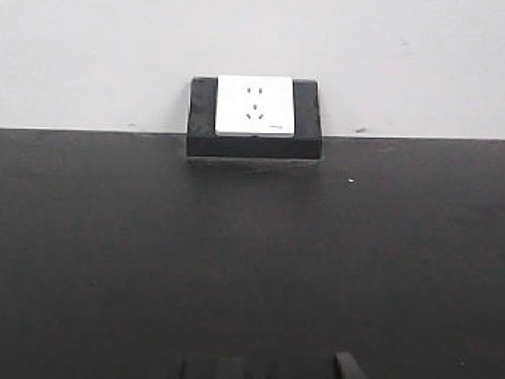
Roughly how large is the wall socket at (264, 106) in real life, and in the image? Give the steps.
Actual span ≈ 8.5 cm
Opposite edges: (217, 106), (293, 106)
Apparent span = 293 − 217 = 76 px
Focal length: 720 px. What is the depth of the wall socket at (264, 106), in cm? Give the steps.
Distance = focal length × actual span / apparent span = 720 × 8.5 / 76 = 80.5 cm
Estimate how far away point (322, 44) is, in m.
0.831
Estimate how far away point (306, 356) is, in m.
0.443
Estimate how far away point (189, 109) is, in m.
0.808
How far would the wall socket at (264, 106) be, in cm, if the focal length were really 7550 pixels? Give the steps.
Distance = focal length × actual span / apparent span = 7550 × 8.5 / 76 = 844.4 cm
